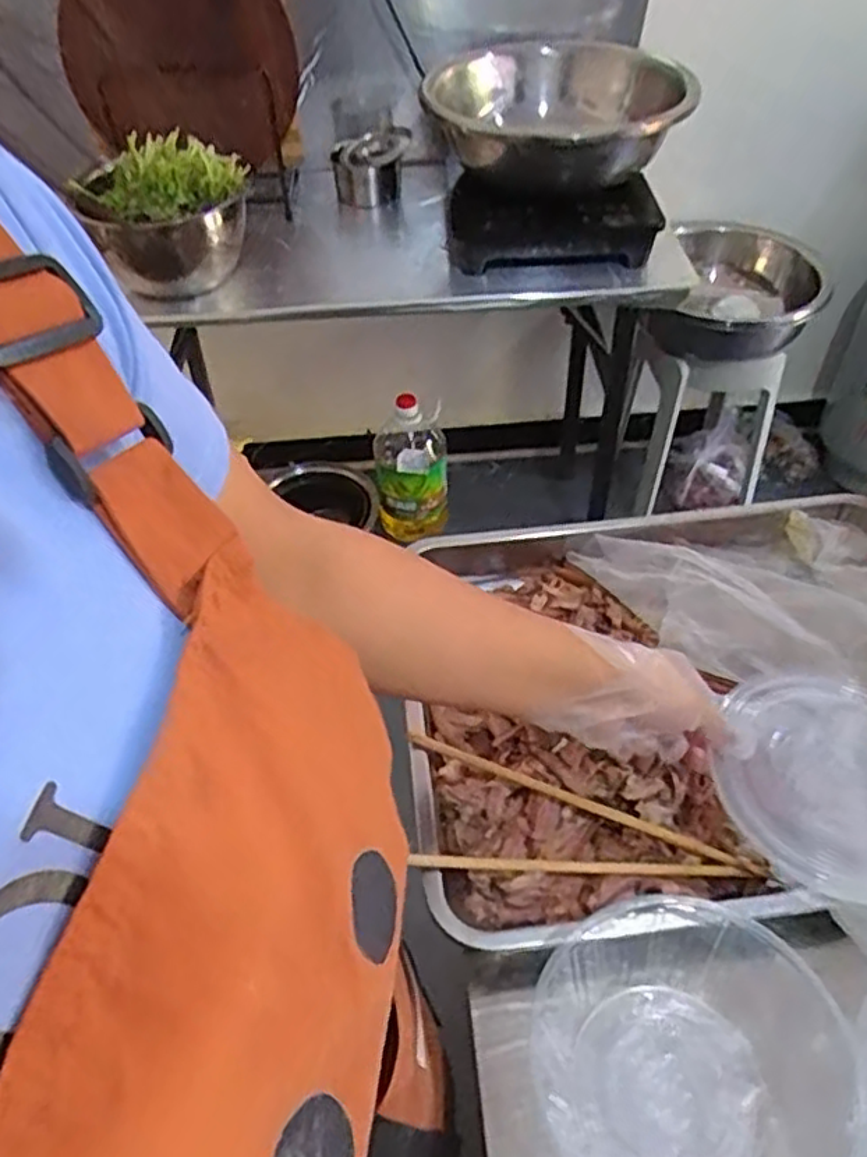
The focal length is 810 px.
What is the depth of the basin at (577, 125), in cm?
133.1
